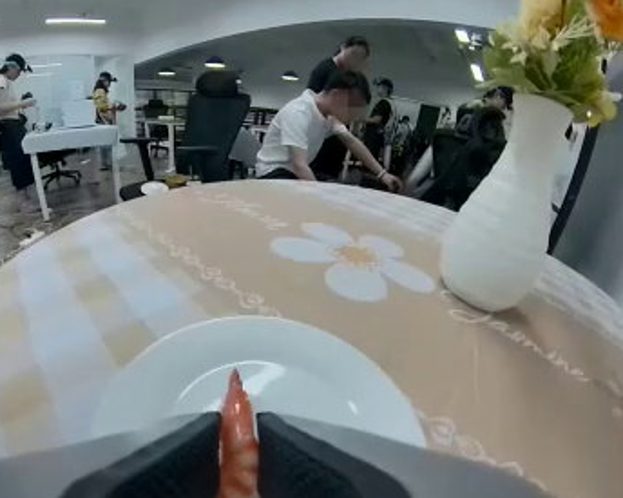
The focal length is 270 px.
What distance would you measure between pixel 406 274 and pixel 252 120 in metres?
4.521

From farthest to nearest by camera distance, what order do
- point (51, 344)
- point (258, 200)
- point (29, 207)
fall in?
point (29, 207) > point (258, 200) > point (51, 344)

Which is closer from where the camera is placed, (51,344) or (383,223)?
(51,344)

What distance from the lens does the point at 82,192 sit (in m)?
2.456

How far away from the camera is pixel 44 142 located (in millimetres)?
1474

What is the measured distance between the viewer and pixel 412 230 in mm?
461

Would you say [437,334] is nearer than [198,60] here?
Yes

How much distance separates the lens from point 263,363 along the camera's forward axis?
151 millimetres

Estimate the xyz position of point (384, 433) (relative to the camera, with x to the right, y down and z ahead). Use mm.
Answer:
(42, 92, 124)

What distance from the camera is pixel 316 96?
4.765ft

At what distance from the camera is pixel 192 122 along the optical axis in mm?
1532

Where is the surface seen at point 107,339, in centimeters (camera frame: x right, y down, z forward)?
(-12.4, 5.5, 13.1)

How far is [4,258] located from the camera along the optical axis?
45.01 inches

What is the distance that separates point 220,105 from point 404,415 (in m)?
1.701

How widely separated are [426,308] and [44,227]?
8.903ft

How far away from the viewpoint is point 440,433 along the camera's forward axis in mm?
134

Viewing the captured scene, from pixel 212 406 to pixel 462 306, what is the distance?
0.824 feet
